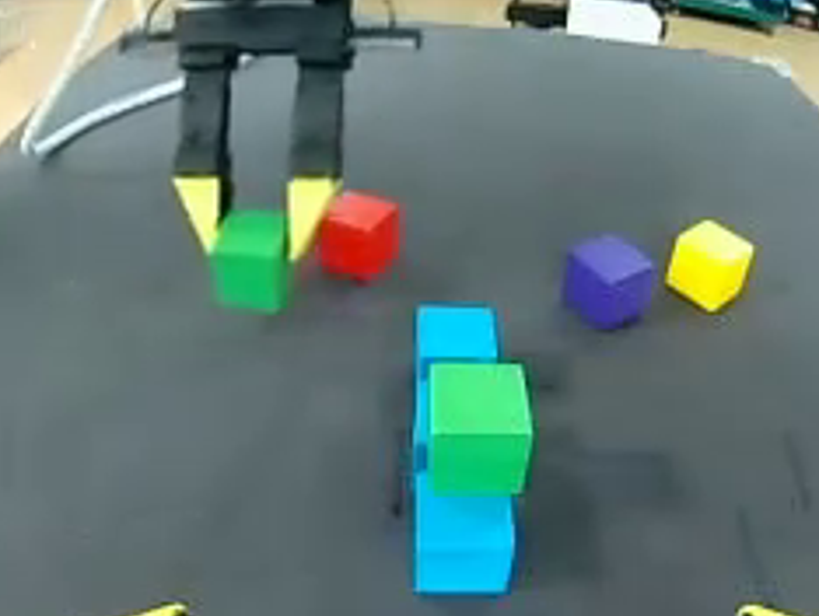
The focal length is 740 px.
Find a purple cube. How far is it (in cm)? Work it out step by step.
Pixel: (603, 278)
Edge pixels: (574, 247), (641, 314)
Apparent span = √((641 - 574)² + (314 - 247)²) = 95 px
Real span ≈ 4.5 cm
Distance = focal length · real span / apparent span = 740 · 4.5 / 95 = 35.1 cm
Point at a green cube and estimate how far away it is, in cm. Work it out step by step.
Pixel: (481, 404)
Edge pixels: (479, 365), (479, 495)
Apparent span = 495 - 365 = 130 px
Real span ≈ 4.0 cm
Distance = focal length · real span / apparent span = 740 · 4.0 / 130 = 22.8 cm
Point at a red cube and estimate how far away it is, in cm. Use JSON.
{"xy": [355, 225], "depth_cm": 34.3}
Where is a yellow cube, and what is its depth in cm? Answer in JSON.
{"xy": [715, 260], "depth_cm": 35.2}
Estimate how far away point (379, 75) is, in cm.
56.0
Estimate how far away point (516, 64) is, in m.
0.60
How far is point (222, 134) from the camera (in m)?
0.30
